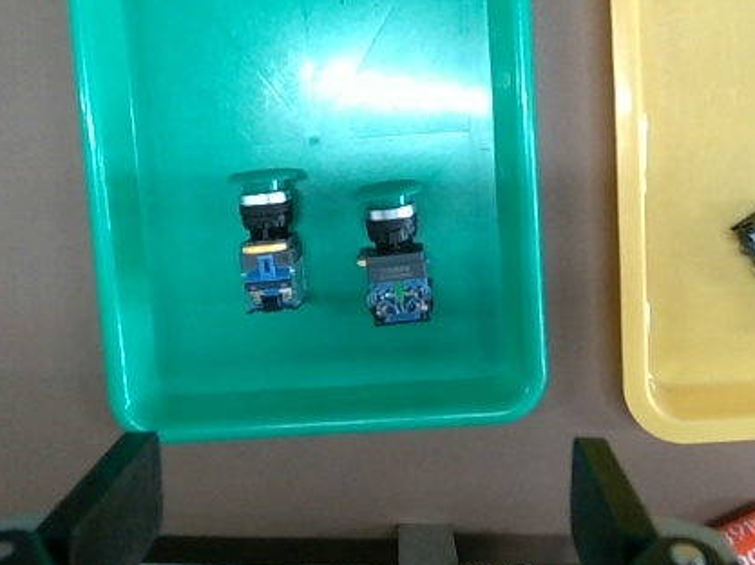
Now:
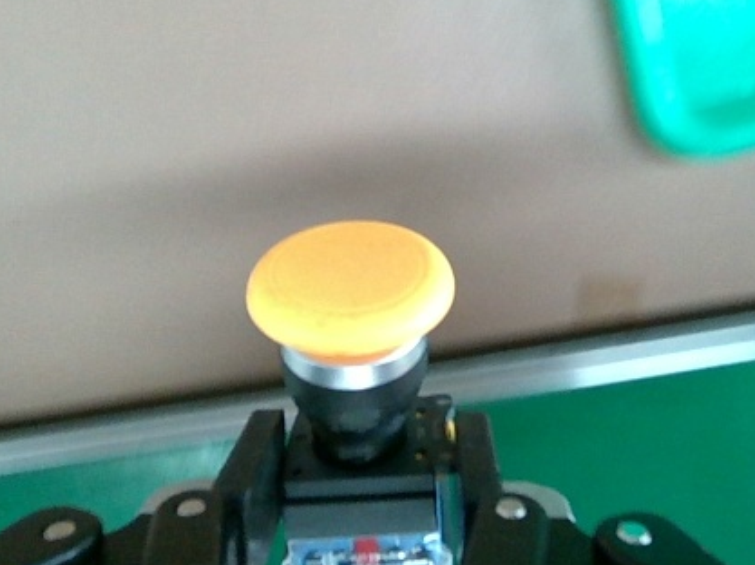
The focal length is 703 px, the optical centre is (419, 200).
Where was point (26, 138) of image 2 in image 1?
out of view
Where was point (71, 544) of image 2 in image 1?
on the gripper
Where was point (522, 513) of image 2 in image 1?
on the gripper
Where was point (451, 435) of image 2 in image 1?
on the gripper
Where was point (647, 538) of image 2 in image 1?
on the gripper
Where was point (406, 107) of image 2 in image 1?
out of view
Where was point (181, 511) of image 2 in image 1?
on the gripper
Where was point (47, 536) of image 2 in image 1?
on the gripper
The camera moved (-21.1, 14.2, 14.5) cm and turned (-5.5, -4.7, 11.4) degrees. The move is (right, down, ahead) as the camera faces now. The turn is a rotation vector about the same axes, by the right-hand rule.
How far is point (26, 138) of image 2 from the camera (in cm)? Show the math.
Same point in image 1: out of view, so can't triangulate
Estimated depth ≈ 31.8 cm
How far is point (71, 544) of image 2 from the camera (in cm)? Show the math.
Same point in image 1: it moves with the camera, so can't triangulate
Estimated depth ≈ 10.6 cm
